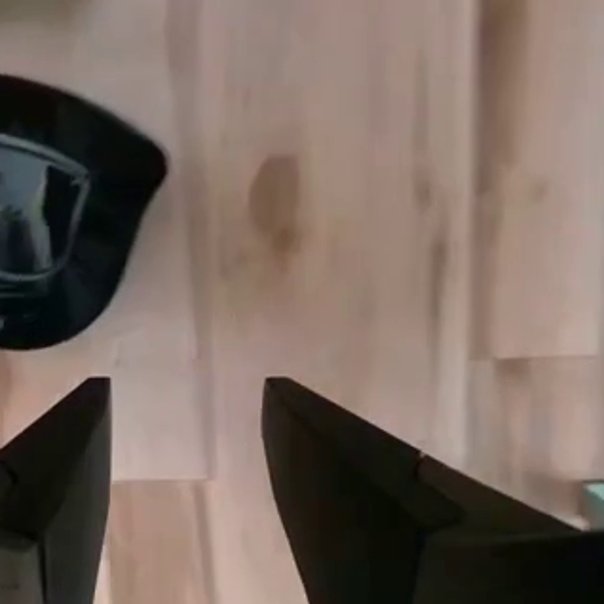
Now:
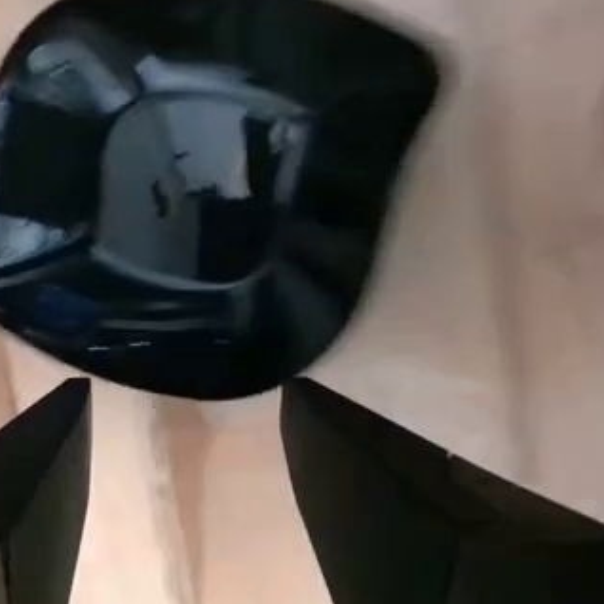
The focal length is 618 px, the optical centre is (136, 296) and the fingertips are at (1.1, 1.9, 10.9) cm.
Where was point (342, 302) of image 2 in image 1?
[105, 291]
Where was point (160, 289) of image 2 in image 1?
out of view
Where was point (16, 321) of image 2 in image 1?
out of view
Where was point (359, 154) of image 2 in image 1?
[115, 201]
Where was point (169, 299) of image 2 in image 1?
out of view
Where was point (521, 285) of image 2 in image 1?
[205, 289]
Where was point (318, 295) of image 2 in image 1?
[89, 286]
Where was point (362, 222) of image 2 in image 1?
[121, 243]
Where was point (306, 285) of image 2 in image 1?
[83, 280]
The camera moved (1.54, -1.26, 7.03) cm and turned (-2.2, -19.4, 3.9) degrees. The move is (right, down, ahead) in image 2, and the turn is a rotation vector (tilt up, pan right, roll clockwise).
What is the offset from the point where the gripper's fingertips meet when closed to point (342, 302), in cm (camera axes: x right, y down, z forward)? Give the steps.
Match in image 1: (105, 291)
Lens distortion: small
With the camera's turn undone = (105, 291) rotated by (2.2, 19.4, -3.9) degrees = (318, 261)
Shift in y = 261 - 302 = -41 px
Pixels from centre = 261 - 296 = -35 px
Depth = (focal length * move down - pixels from centre * move ahead) / shift = (618 * (-1.26) - (-35) * 7.03) / (-41) = (-778.68 - (-246.05)) / (-41) = -532.63 / (-41) = 13.0 cm
Right of the camera = (x - centre x) * depth / focal length = (342 - 136) * 13.0 / 618 = 4.3 cm
Down from the camera = (y - centre y) * depth / focal length = (302 - 296) * 13.0 / 618 = 0.1 cm
From the fingertips = (right, down, depth) - fingertips = (4.3, 0.1, 13.0) - (1.1, 1.9, 10.9) = (3.2, -1.8, 2.1) cm
Between the fingers? no
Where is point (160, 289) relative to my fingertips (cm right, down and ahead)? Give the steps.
Match in image 1: out of view, so can't triangulate
Depth: about 13.0 cm
Right of the camera = (x - centre x) * depth / focal length = (160 - 136) * 13.0 / 618 = 0.5 cm
Down from the camera = (y - centre y) * depth / focal length = (289 - 296) * 13.0 / 618 = -0.1 cm
From the fingertips = (right, down, depth) - fingertips = (0.5, -0.1, 13.0) - (1.1, 1.9, 10.9) = (-0.6, -2.0, 2.1) cm
Between the fingers? no
